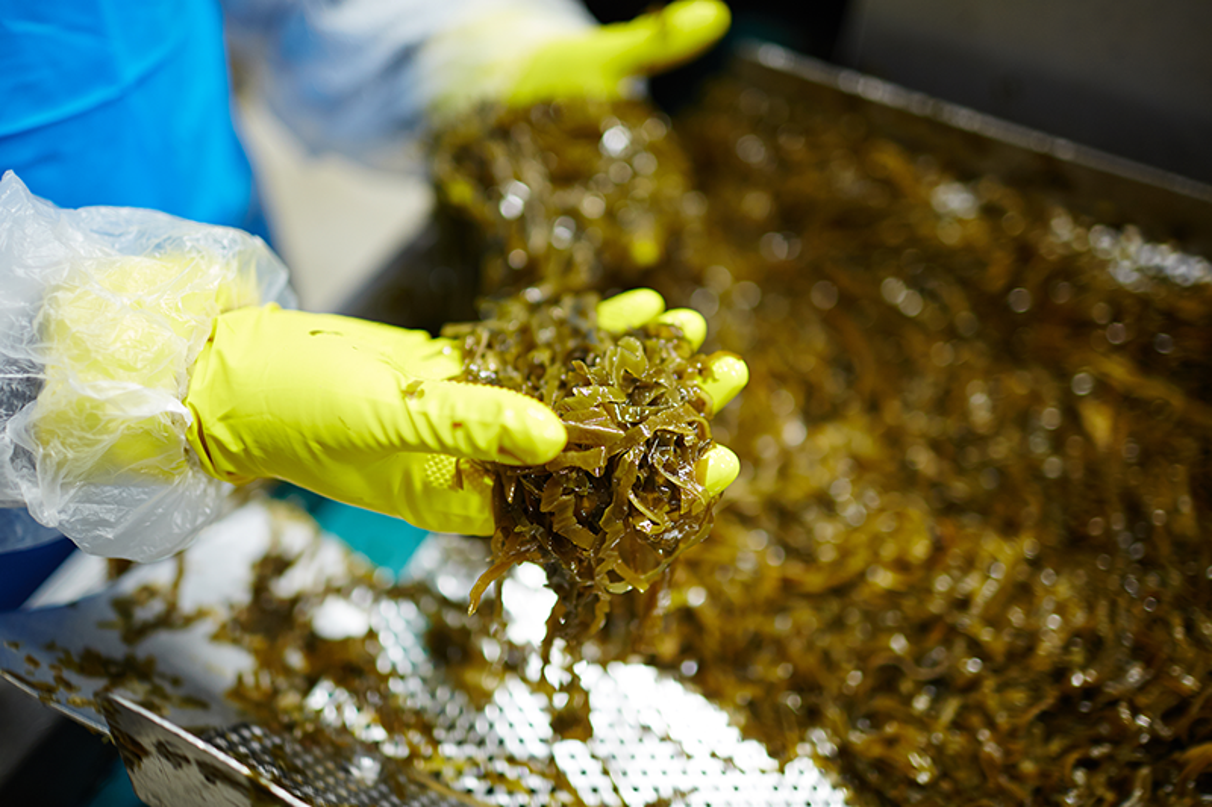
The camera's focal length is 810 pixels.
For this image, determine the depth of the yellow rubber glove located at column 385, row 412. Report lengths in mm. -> About 299 mm.
